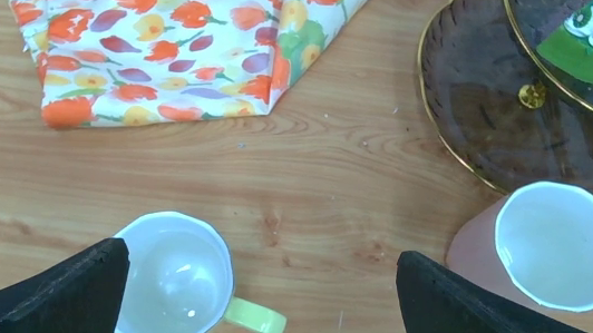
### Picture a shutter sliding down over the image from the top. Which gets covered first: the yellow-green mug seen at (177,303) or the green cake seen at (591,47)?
The green cake

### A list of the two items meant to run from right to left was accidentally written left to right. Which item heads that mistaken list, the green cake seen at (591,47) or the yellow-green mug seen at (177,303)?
The yellow-green mug

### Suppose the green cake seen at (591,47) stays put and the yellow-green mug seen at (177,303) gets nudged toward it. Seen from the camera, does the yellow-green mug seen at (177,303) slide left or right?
Right

